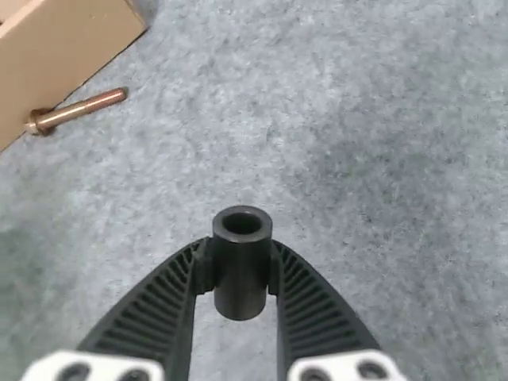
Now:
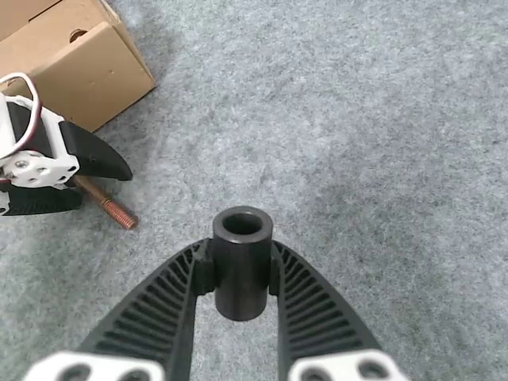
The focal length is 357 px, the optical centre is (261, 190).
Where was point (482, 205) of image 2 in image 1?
[498, 162]
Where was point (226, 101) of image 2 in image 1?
[227, 46]
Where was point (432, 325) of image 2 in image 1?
[438, 282]
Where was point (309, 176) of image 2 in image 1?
[319, 132]
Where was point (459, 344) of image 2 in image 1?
[462, 301]
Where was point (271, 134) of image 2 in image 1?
[278, 85]
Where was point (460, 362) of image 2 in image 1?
[462, 317]
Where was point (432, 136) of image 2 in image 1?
[452, 86]
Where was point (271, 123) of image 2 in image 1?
[276, 72]
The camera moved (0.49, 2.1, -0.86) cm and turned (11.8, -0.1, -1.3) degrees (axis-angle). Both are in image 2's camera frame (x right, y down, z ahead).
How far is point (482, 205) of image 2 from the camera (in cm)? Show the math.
In image 1: (498, 162)
Lens distortion: small
With the camera's turn undone = (498, 162) rotated by (-11.8, 0.1, 1.3) degrees = (500, 241)
Parallax in y = 241 - 205 = 36 px
Pixels from centre = 241 - 190 = 51 px
Depth = (focal length × move down - pixels from centre × move ahead) / parallax = (357 × 2.1 - 51 × (-0.86)) / 36 = (749.7 - (-43.86)) / 36 = 793.56 / 36 = 22.0 cm
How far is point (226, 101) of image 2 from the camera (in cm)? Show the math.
In image 1: (227, 46)
Lens distortion: small
With the camera's turn undone = (227, 46) rotated by (-11.8, 0.1, 1.3) degrees = (232, 125)
Parallax in y = 125 - 101 = 24 px
Pixels from centre = 125 - 190 = -65 px
Depth = (focal length × move down - pixels from centre × move ahead) / parallax = (357 × 2.1 - (-65) × (-0.86)) / 24 = (749.7 - 55.9) / 24 = 693.8 / 24 = 28.9 cm
